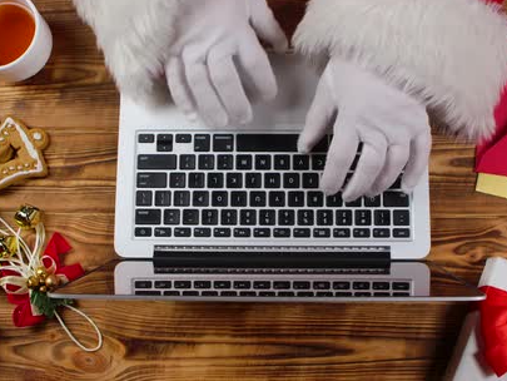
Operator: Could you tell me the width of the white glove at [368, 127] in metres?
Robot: 0.114
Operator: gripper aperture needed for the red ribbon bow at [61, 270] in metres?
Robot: 0.068
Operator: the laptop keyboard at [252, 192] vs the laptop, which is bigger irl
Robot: laptop
